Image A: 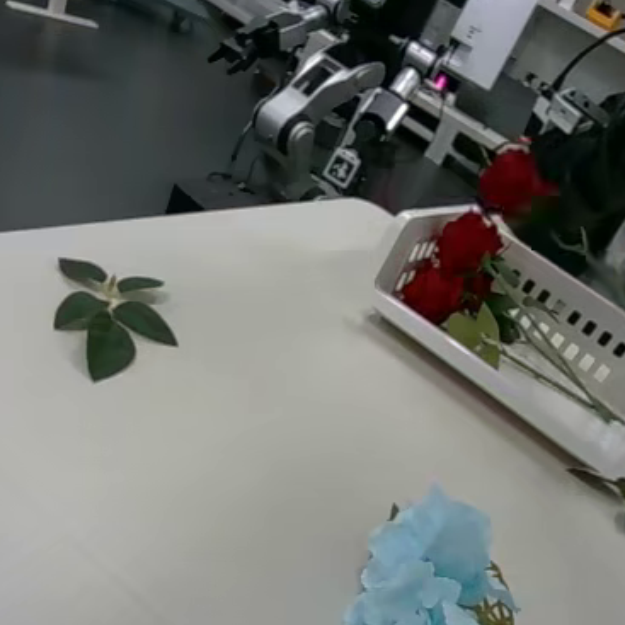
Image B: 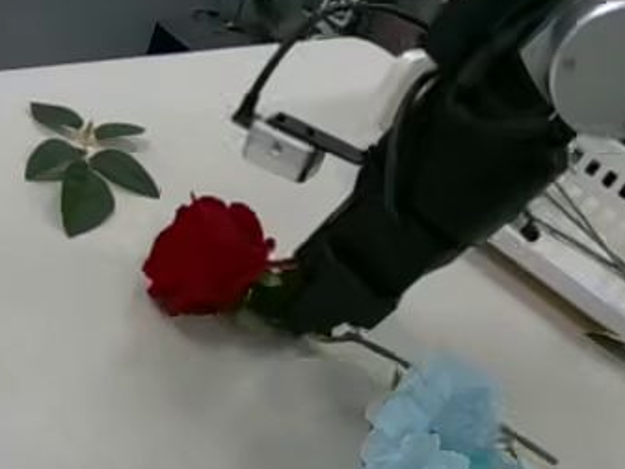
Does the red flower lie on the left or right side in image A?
right
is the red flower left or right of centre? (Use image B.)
left
